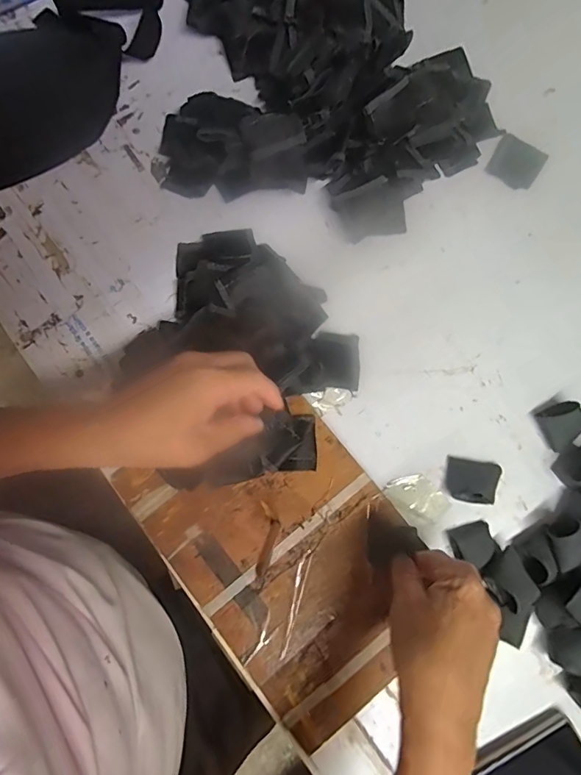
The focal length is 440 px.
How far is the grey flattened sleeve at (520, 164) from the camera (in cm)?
45.4
